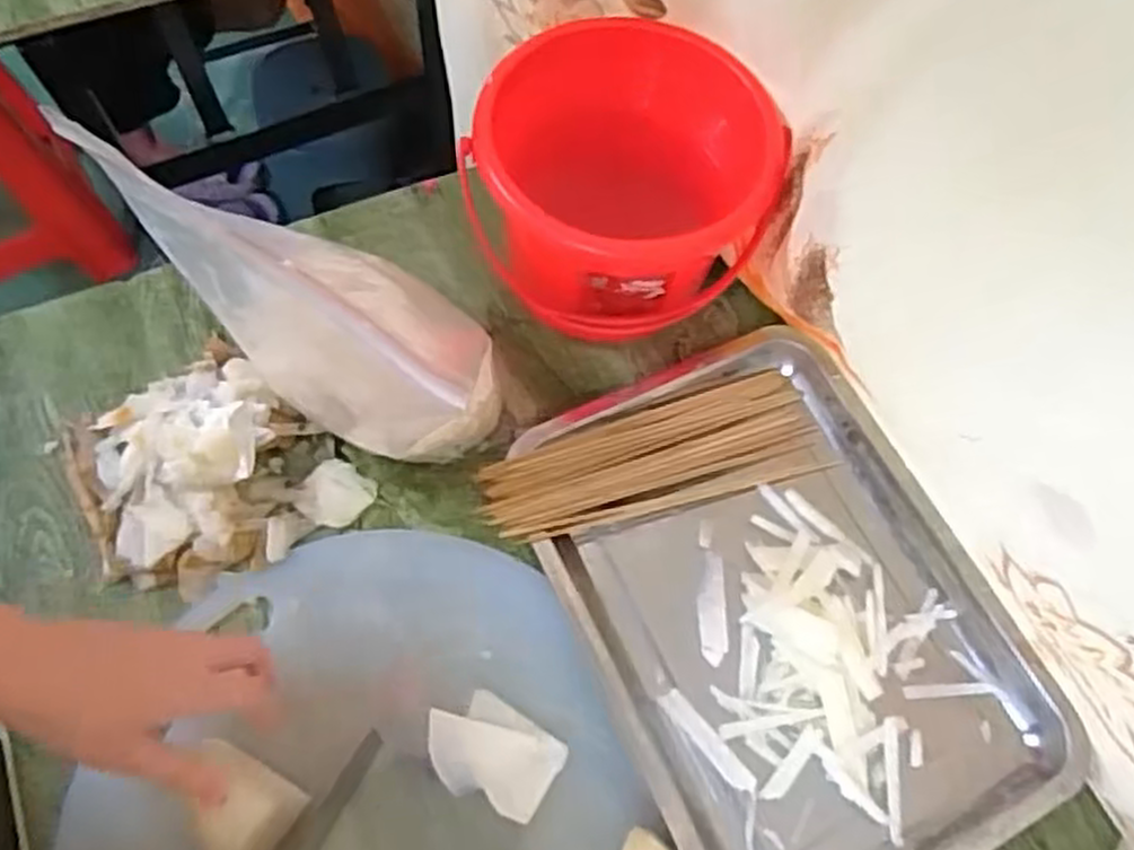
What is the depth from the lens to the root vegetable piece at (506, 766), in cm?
53.6
